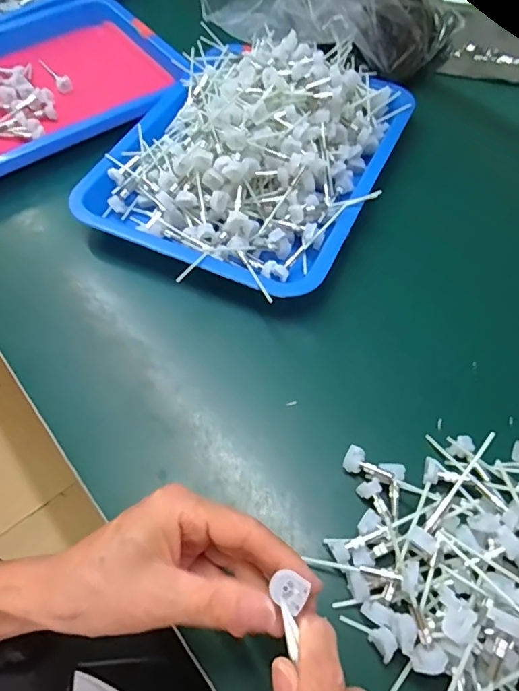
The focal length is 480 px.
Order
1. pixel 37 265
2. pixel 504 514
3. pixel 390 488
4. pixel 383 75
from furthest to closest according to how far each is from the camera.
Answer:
pixel 383 75 → pixel 37 265 → pixel 390 488 → pixel 504 514

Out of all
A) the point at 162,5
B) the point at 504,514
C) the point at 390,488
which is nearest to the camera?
the point at 504,514

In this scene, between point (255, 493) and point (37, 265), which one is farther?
point (37, 265)

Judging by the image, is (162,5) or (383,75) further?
(162,5)

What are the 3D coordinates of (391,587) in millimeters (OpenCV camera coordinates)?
(83, 151, 298)

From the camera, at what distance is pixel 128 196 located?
488 millimetres

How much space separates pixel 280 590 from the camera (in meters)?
0.231

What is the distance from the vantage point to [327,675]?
0.198 meters

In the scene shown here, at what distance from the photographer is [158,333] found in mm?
425

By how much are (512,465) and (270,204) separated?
0.985 ft

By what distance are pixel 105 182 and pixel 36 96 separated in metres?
0.188

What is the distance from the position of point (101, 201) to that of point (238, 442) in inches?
11.35

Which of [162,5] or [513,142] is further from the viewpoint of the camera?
[162,5]

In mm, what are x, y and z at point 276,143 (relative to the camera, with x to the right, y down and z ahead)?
(16, -194, 460)

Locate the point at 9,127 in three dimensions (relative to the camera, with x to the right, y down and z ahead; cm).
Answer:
(-29.1, -25.3, 55.6)

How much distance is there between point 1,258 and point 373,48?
473mm

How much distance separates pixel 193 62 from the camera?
559 millimetres

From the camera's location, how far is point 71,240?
1.594 ft

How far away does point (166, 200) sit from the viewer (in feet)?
1.486

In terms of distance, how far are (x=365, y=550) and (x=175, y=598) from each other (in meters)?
0.145

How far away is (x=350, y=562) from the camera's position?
31.1cm

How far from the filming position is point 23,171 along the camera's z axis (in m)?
0.536

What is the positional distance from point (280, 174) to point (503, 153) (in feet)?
1.054
